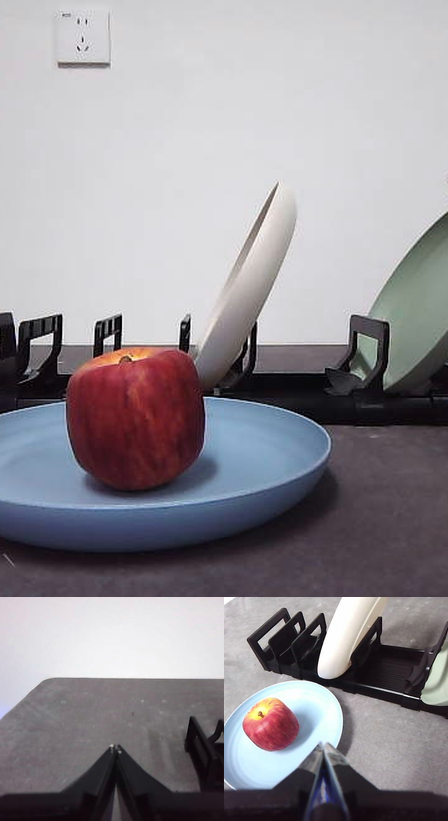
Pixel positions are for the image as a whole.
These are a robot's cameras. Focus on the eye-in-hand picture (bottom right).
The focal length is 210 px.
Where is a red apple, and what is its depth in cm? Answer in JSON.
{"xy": [271, 724], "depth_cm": 25.7}
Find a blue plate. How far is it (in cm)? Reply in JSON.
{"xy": [316, 714], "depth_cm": 33.9}
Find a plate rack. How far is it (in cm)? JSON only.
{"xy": [385, 672], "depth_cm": 36.2}
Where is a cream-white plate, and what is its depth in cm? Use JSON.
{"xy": [350, 632], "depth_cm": 24.3}
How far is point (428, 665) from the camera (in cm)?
30.3
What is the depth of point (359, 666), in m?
0.35
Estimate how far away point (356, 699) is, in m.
0.35
